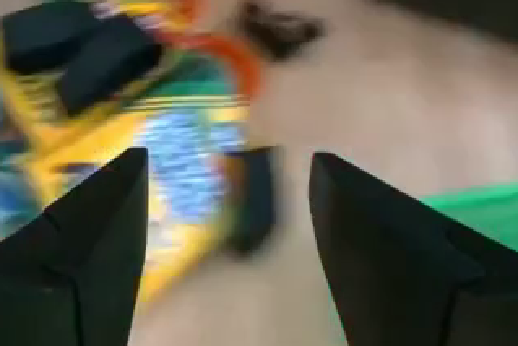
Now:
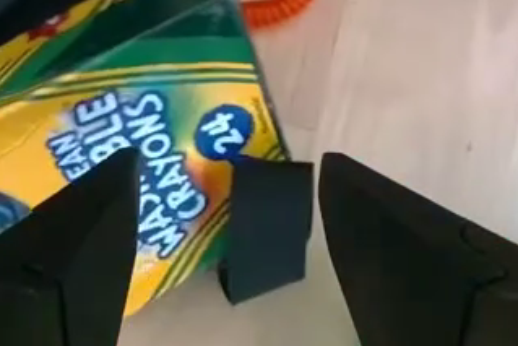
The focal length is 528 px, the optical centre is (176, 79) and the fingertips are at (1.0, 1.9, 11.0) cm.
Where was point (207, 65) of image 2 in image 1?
[212, 98]
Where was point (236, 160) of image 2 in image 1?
[244, 154]
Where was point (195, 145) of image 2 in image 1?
[212, 147]
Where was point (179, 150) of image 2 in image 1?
[203, 150]
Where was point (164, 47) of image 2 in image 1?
[188, 88]
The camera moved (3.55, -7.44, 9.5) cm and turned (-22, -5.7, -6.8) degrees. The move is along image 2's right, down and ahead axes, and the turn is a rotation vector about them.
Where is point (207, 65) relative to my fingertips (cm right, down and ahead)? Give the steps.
Same point in image 1: (212, 98)
Lens distortion: small
Corrected for the turn = (212, 98) rotated by (22, 5.7, 6.8) degrees = (280, -105)
Disparity in y = -105 - 65 = -170 px
Pixels from centre = -105 - 79 = -184 px
Depth = (focal length * move down - pixels from centre * move ahead) / disparity = (528 * (-7.44) - (-184) * 9.5) / (-170) = (-3928.32 - (-1748)) / (-170) = -2180.32 / (-170) = 12.8 cm
Right of the camera = (x - centre x) * depth / focal length = (207 - 176) * 12.8 / 528 = 0.8 cm
Down from the camera = (y - centre y) * depth / focal length = (65 - 79) * 12.8 / 528 = -0.3 cm
Offset = (right, down, depth) - fingertips = (0.8, -0.3, 12.8) - (1.0, 1.9, 11.0) = (-0.2, -2.2, 1.8) cm
Would the fingertips close on that exact spot? no
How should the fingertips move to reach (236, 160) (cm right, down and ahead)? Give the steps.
Same point in image 1: (244, 154)
Lens distortion: small
Corrected for the turn = (244, 154) rotated by (22, 5.7, 6.8) degrees = (303, -41)
Disparity in y = -41 - 160 = -201 px
Pixels from centre = -41 - 79 = -120 px
Depth = (focal length * move down - pixels from centre * move ahead) / disparity = (528 * (-7.44) - (-120) * 9.5) / (-201) = (-3928.32 - (-1140)) / (-201) = -2788.32 / (-201) = 13.9 cm
Right of the camera = (x - centre x) * depth / focal length = (236 - 176) * 13.9 / 528 = 1.6 cm
Down from the camera = (y - centre y) * depth / focal length = (160 - 79) * 13.9 / 528 = 2.1 cm
Offset = (right, down, depth) - fingertips = (1.6, 2.1, 13.9) - (1.0, 1.9, 11.0) = (0.6, 0.2, 2.9) cm
Would the fingertips close on that exact spot? no
